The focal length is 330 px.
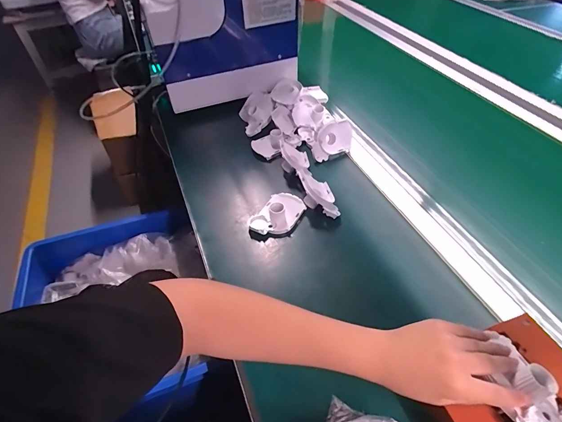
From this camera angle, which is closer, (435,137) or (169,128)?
(169,128)

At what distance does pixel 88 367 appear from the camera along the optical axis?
0.240 metres

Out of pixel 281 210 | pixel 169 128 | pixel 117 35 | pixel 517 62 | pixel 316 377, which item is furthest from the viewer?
pixel 517 62

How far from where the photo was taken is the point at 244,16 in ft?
2.179

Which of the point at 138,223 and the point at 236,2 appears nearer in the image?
the point at 236,2

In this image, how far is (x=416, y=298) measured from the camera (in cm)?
49.1

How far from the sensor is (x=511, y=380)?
0.317m

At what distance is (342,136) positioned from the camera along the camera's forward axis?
2.220ft

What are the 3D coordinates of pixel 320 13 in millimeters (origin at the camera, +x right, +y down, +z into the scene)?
(156, -785, 1314)

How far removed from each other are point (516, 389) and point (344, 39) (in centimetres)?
139.0

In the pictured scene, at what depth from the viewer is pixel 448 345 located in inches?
11.78

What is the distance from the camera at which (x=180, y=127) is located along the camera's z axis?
784 mm

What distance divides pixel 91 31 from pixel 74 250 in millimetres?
1167

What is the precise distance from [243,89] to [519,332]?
2.312 ft

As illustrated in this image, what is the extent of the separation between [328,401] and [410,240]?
302 mm

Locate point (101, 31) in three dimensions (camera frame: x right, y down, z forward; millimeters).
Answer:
(-784, -785, 1436)

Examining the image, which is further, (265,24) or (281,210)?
(265,24)

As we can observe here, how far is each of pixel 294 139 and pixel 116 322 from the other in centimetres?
53.2

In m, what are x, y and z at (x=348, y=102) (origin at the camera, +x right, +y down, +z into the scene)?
(0.319, -0.511, 1.550)

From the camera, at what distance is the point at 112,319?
10.20 inches

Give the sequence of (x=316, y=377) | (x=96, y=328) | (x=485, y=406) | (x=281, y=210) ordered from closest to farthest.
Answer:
1. (x=96, y=328)
2. (x=485, y=406)
3. (x=316, y=377)
4. (x=281, y=210)

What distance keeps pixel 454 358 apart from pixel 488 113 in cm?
126.9

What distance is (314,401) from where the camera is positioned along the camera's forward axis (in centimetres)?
38.1
